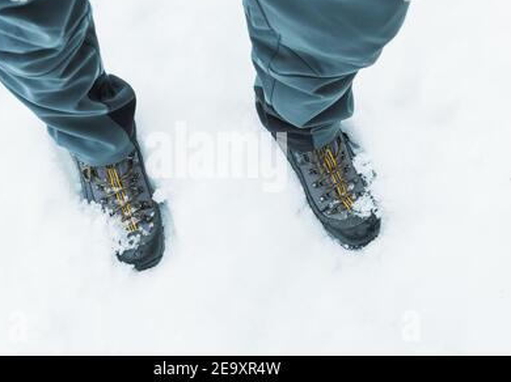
[request] What's the camera depth reading for the hiking boot @ <127, 207>?
[reply] Around 4.8ft
